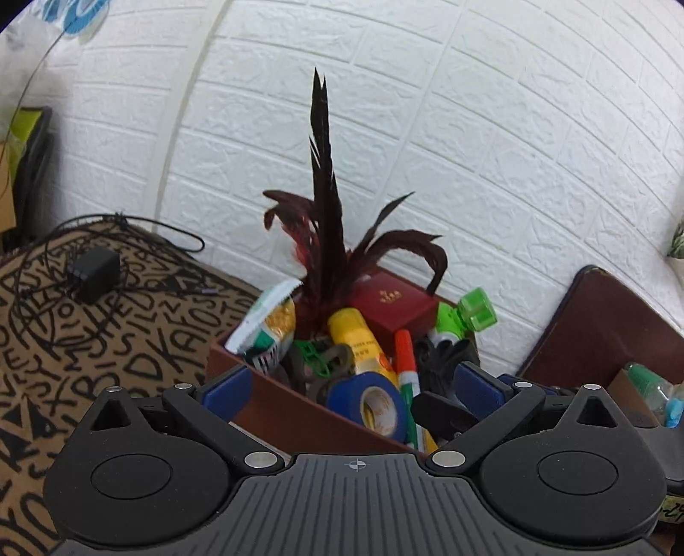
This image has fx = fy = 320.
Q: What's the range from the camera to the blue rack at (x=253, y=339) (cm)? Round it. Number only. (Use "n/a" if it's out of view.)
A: n/a
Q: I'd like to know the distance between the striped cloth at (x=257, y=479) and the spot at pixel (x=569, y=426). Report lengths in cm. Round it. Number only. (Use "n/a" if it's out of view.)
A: n/a
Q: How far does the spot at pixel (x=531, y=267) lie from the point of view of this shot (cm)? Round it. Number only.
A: 42
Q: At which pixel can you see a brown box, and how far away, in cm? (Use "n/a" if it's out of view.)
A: (x=295, y=417), 17 cm
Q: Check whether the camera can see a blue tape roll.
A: Yep
